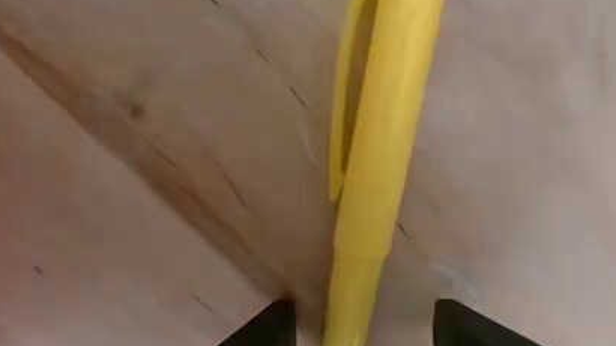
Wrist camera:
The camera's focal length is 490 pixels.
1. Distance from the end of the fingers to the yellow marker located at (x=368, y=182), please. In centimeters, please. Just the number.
3.4
